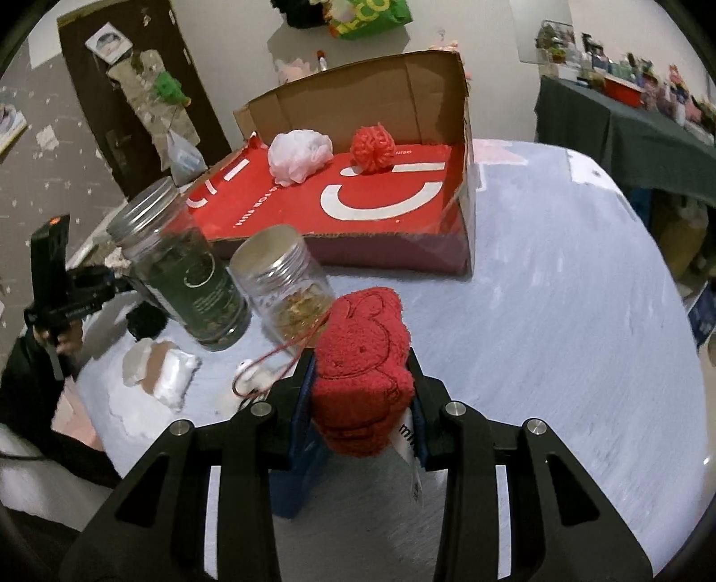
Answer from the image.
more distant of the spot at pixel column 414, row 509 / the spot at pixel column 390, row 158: The spot at pixel column 390, row 158
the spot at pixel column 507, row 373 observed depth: 13 centimeters
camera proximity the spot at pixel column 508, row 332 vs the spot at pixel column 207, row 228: The spot at pixel column 508, row 332
